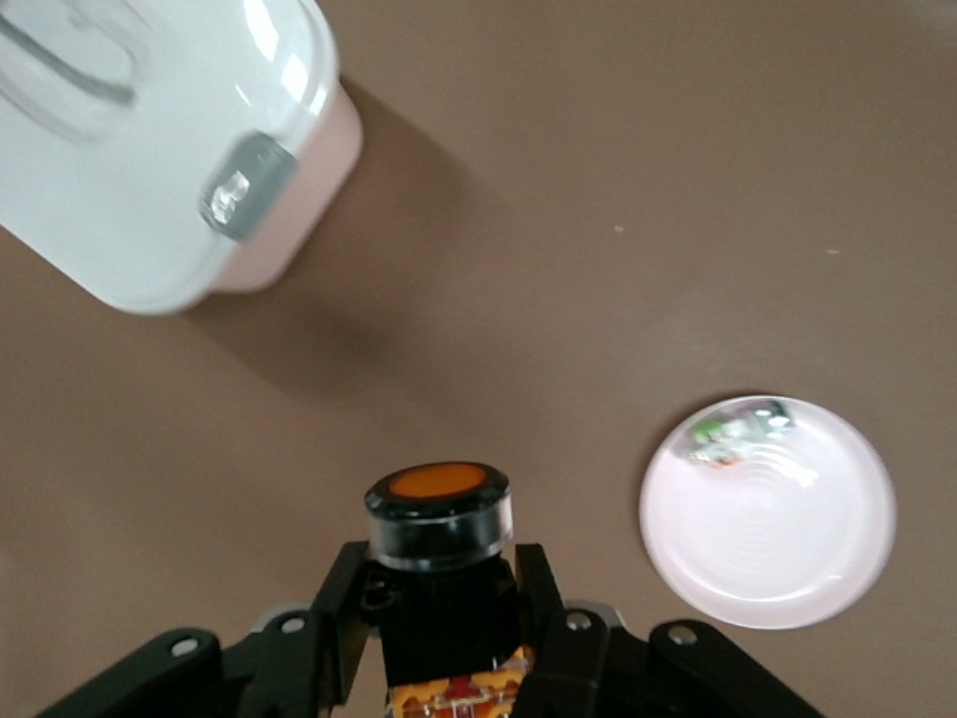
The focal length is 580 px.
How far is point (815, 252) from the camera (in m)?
0.46
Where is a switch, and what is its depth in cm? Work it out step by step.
Pixel: (438, 516)
Edges: (370, 524), (511, 509)
Apparent size = √((511 − 370)² + (524 − 509)²) = 142 px
Real size ≈ 3.3 cm
Depth = focal length × real size ÷ apparent size = 580 × 3.3 ÷ 142 = 13.5 cm
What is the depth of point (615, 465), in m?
0.48
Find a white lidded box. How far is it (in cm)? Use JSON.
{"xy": [148, 163], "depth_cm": 36.4}
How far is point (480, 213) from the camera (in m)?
0.49
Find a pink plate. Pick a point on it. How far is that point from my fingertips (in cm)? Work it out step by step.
Where the fingertips would meet: pixel (443, 572), depth ≈ 16.4 cm
Pink plate: pixel (776, 522), depth ≈ 46.4 cm
Ahead = object depth − fingertip depth = 46.4 − 16.4 = 30.0 cm
Right of the fingertips ≈ 24.9 cm
Down from the fingertips ≈ 7.1 cm
Distance = √(ahead² + right² + down²) = √(30.0² + 24.9² + 7.1²) = 39.6 cm
